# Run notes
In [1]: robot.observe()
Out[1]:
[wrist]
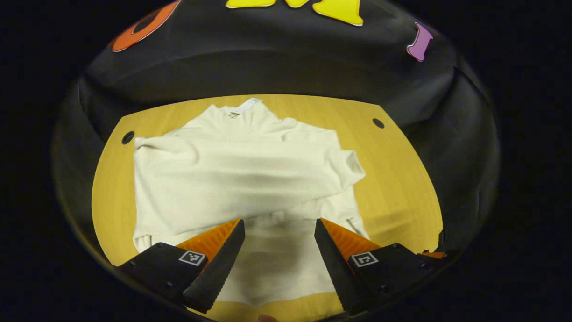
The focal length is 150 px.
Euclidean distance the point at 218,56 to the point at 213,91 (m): 0.12
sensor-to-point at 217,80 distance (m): 0.29
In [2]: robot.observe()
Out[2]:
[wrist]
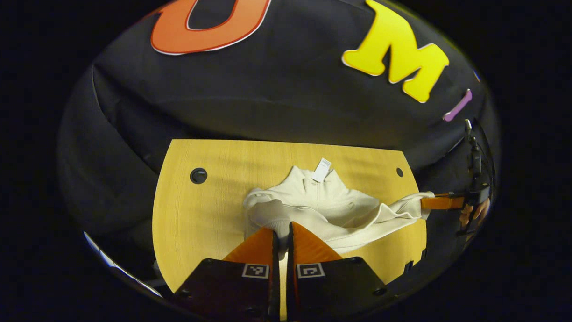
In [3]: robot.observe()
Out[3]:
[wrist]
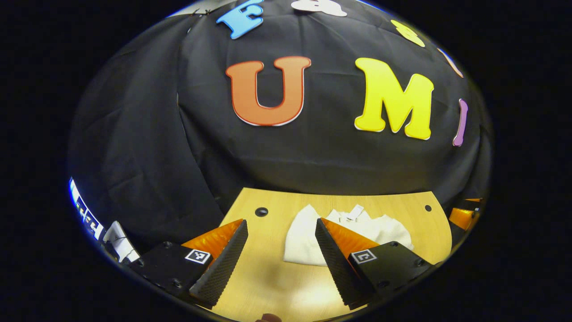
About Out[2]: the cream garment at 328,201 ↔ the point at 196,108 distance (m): 0.55
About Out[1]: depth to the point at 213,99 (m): 0.34
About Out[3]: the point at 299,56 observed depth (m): 0.39
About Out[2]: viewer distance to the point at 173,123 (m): 0.44
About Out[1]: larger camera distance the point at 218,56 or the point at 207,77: point at 207,77
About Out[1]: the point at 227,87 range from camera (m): 0.31
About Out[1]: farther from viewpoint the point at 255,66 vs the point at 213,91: point at 213,91
